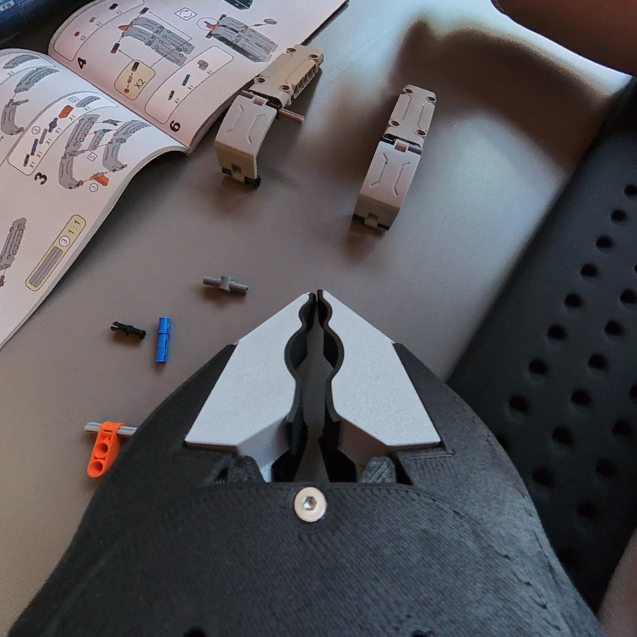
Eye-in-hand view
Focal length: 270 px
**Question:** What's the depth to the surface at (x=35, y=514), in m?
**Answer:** 0.126 m

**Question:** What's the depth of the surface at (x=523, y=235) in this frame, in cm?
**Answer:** 17.2 cm

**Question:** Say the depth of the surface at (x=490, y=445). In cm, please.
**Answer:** 6.4 cm

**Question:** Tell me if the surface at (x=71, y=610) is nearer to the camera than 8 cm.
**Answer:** Yes

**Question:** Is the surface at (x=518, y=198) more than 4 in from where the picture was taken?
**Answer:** Yes

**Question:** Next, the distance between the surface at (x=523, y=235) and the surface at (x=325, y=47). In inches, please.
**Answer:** 7.7 in

